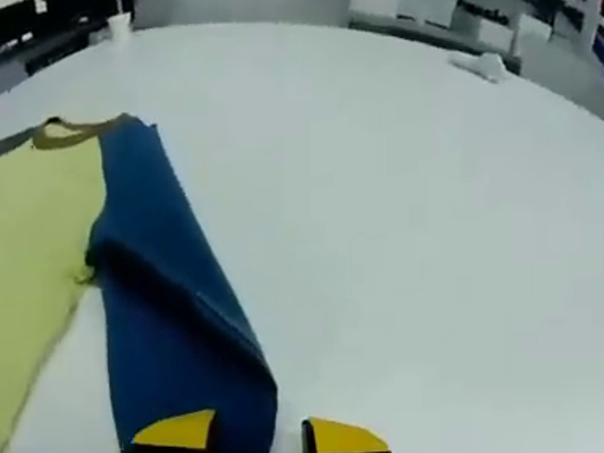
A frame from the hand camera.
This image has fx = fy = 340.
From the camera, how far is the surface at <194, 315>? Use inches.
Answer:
About 5.8 in from the camera.
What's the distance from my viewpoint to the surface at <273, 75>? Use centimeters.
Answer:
Maybe 43.4 cm.
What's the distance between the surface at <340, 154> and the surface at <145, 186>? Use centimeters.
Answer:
The distance is about 15.7 cm.
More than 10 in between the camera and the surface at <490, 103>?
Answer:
Yep.
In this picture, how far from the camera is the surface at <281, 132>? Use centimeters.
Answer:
Roughly 30.0 cm.
